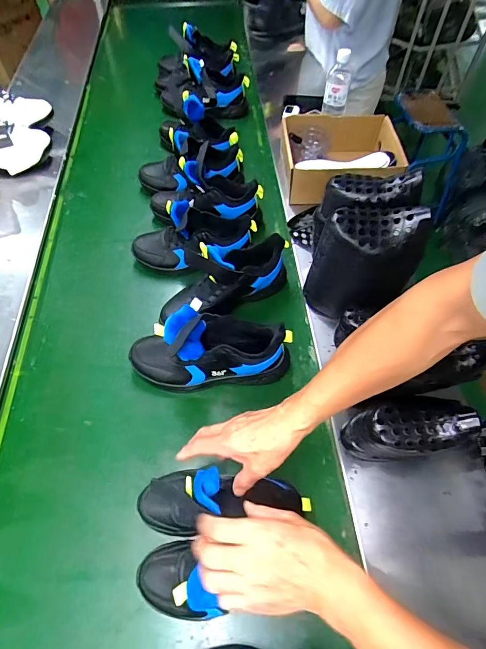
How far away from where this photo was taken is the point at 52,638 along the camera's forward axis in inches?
20.09

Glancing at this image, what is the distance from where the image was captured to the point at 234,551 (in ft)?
1.249

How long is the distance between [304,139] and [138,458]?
0.846 metres

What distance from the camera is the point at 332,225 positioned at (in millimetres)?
605

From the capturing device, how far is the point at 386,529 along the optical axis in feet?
1.844

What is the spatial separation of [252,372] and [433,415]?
0.960ft

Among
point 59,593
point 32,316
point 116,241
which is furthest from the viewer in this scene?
point 116,241

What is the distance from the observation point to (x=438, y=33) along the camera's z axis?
1713mm

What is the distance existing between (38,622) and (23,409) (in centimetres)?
31.8

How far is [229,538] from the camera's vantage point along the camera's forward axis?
39.1 centimetres

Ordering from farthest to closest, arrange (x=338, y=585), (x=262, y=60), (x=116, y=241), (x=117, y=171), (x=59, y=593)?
1. (x=262, y=60)
2. (x=117, y=171)
3. (x=116, y=241)
4. (x=59, y=593)
5. (x=338, y=585)

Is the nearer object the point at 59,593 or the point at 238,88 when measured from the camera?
the point at 59,593

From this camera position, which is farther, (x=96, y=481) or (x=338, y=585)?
(x=96, y=481)

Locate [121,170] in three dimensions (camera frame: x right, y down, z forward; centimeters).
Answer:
(-34.3, -43.7, 107.4)

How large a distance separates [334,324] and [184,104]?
2.382ft

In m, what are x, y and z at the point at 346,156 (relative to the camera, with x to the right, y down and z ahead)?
(0.286, -0.463, 1.046)

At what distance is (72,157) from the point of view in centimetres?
112.3

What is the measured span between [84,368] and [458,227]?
1566 millimetres

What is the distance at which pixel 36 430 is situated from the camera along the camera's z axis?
0.651 meters

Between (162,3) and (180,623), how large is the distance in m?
2.328

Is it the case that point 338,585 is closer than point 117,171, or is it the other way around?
point 338,585

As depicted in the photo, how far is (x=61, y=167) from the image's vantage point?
3.453ft

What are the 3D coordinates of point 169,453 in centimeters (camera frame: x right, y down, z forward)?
(-12.1, 21.2, 62.7)
